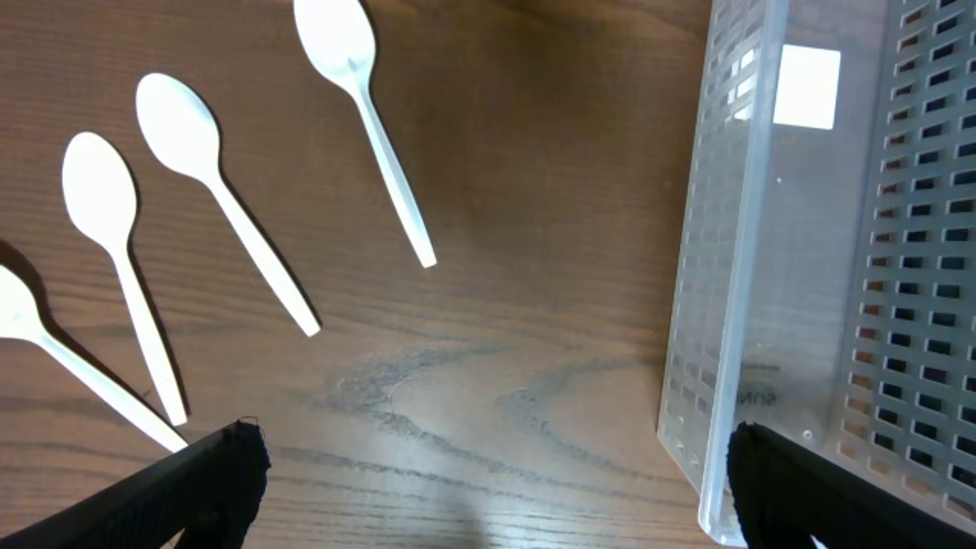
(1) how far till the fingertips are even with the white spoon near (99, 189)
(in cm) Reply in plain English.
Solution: Only counting the approach direction, the white spoon near (99, 189) is forward of the fingertip plane by 19.2 cm.
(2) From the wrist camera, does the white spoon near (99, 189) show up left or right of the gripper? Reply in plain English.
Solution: Horizontally, the white spoon near (99, 189) is offset from the gripper to the left.
